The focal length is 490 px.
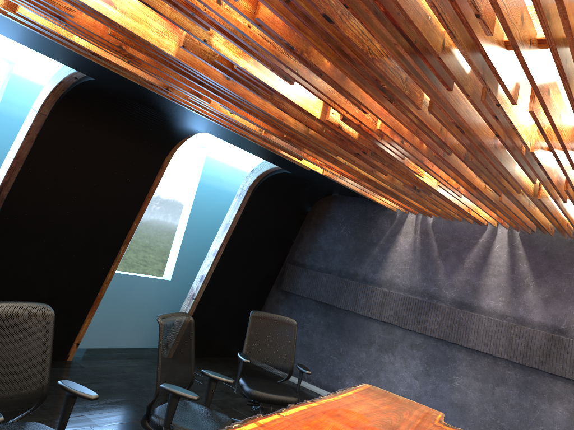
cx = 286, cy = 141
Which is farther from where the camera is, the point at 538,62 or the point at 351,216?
the point at 351,216

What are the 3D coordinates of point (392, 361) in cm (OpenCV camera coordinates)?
(150, 315, 700)

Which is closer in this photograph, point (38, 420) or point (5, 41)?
point (38, 420)

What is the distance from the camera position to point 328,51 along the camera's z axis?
2533 mm

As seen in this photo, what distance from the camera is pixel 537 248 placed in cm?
640

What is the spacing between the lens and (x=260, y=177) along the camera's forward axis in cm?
743

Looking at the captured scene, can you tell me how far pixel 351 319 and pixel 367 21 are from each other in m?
6.36

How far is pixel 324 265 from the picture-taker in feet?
26.7

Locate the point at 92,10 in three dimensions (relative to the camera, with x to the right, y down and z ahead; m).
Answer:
(-1.09, -0.73, 2.75)

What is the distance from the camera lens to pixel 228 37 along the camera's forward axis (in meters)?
2.64

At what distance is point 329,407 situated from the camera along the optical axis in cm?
389

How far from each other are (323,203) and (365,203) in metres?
0.82

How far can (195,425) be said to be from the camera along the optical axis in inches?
137

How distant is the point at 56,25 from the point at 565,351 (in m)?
6.39

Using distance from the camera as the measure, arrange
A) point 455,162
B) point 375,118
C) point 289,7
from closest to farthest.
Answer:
point 289,7
point 375,118
point 455,162

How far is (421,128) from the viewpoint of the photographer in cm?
334

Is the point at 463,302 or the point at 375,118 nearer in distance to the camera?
the point at 375,118

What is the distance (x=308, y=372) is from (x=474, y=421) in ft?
8.93

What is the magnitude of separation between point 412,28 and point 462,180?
272cm

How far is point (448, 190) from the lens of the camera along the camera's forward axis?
5.14 m

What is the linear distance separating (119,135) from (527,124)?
4.24 metres

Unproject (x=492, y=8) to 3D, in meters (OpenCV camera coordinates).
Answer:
(0.81, -0.53, 1.95)

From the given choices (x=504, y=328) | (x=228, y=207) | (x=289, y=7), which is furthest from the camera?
(x=228, y=207)
